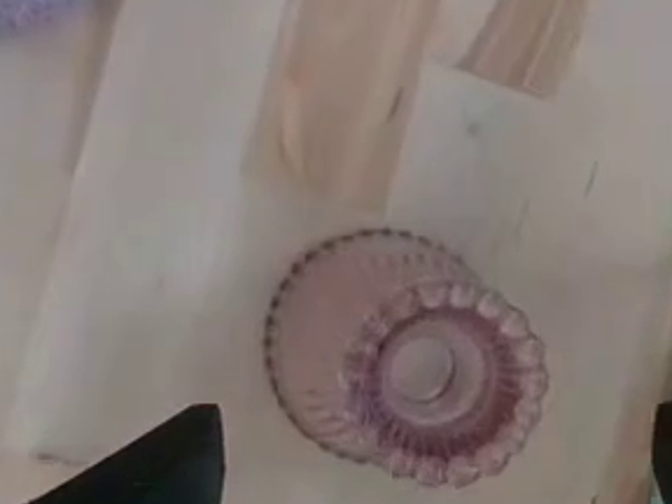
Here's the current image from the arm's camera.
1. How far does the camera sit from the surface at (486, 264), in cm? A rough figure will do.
Maybe 23 cm.
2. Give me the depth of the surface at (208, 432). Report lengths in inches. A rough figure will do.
Maybe 4 in.
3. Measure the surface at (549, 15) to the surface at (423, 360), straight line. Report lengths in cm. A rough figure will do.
Looks like 14 cm.
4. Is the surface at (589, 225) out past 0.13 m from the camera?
yes
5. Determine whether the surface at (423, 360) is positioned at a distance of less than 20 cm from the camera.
yes
